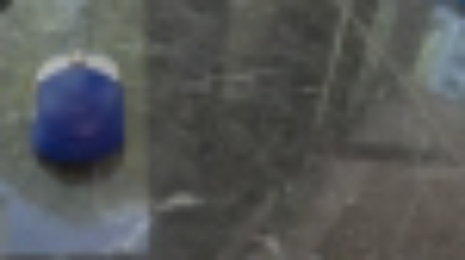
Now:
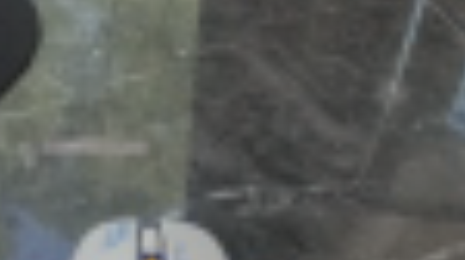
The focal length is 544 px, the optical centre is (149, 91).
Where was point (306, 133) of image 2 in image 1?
[177, 20]
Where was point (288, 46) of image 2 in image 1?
out of view
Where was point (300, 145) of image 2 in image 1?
[172, 25]
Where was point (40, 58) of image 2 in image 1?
out of view
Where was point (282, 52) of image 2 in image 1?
out of view
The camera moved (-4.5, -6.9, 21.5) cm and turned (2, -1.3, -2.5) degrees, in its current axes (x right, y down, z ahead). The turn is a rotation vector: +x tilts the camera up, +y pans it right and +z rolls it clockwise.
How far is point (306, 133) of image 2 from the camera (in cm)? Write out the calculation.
In image 1: (177, 20)
Lens distortion: too large to triangulate
Estimated depth ≈ 28.3 cm
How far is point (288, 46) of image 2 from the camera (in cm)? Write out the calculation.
In image 1: out of view, so can't triangulate
Estimated depth ≈ 34.6 cm
